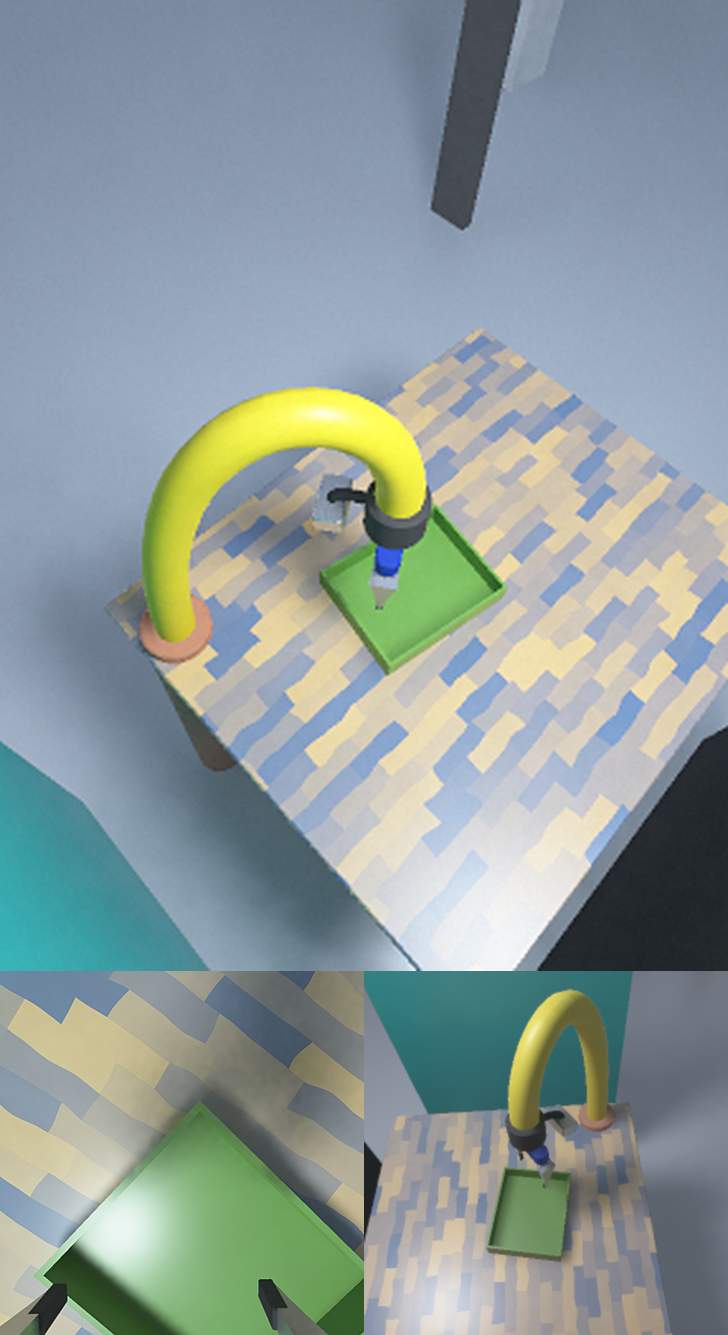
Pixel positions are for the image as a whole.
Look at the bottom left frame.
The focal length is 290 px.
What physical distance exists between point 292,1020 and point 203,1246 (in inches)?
7.05

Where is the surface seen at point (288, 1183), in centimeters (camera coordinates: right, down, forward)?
(8.2, 2.4, 21.8)

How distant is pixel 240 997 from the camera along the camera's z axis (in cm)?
20.5

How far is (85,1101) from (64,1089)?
1.6cm

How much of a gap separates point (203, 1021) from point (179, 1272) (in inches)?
7.41

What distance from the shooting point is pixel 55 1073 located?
21.2cm

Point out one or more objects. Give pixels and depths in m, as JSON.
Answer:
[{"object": "tray", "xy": [211, 1260], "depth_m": 0.222}]

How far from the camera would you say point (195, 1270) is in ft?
0.730

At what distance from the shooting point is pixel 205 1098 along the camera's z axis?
0.212 m

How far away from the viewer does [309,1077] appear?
210mm

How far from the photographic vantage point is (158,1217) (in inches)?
8.60

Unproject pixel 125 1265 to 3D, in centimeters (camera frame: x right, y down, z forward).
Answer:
(-4.3, 8.7, 22.3)

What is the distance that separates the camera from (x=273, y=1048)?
0.208m

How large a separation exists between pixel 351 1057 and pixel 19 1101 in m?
0.244

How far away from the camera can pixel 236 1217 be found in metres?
0.218
